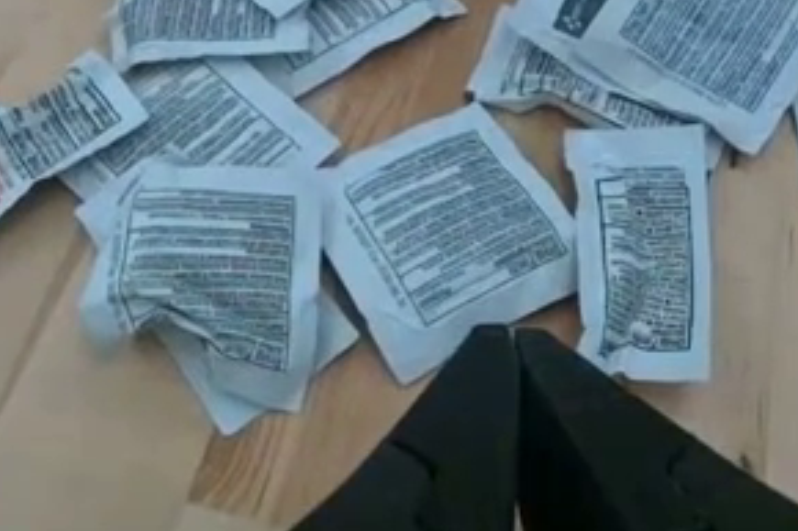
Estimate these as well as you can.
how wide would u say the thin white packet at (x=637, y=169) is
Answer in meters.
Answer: 0.028 meters or so.
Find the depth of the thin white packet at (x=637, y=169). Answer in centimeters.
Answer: 19.8 centimeters or so.
